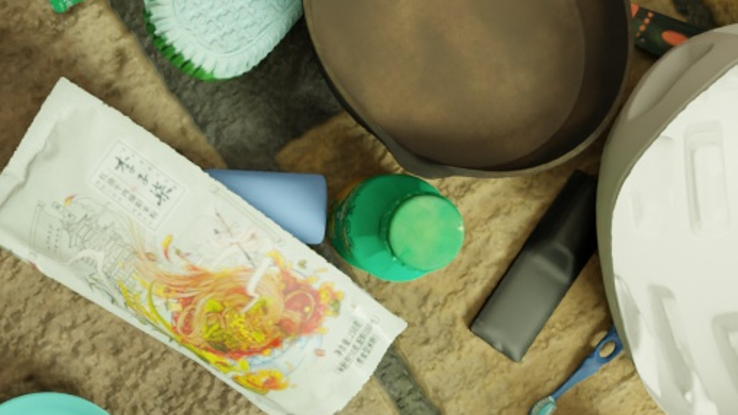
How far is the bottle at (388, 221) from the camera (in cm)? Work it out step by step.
Opposite edges: (328, 233), (465, 233)
Physical span ≈ 8.6 cm
Span in the image = 465 − 328 = 137 px
Focal length ≈ 1330 px
Depth = focal length × physical span ÷ span in the image = 1330 × 8.6 ÷ 137 = 83.5 cm
